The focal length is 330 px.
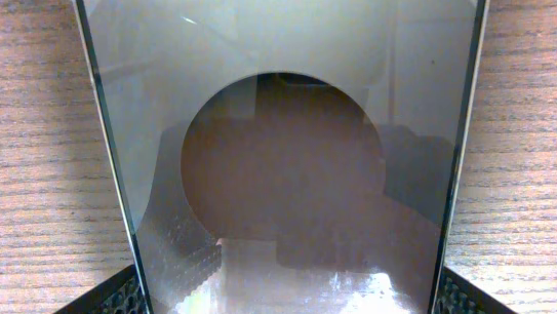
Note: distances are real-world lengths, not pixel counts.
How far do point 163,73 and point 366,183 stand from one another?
0.054m

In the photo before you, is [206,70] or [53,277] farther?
[53,277]

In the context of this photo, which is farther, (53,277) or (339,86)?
(53,277)

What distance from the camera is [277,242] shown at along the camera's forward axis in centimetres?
8.7

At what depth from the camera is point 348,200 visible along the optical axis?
83 millimetres

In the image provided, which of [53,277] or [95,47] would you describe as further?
[53,277]

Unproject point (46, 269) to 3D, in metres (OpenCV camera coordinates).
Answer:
(-0.068, 0.033, 0.098)

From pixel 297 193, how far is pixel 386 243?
0.090ft

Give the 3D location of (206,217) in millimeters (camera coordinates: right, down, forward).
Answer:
(-18, 15, 85)

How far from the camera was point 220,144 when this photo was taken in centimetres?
8.0

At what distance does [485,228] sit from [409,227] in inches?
0.85

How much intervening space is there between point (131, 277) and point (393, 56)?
86 millimetres

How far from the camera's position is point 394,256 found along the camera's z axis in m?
0.087

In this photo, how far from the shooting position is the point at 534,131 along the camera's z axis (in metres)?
0.078

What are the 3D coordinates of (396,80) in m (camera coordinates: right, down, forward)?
(0.027, -0.017, 0.074)

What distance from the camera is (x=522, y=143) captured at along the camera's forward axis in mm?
79

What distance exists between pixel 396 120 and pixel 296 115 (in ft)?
0.076

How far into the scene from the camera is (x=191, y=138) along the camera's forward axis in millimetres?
80

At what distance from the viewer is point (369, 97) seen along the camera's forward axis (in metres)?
0.076

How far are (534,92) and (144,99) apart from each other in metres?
0.090

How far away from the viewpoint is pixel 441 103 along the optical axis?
76mm
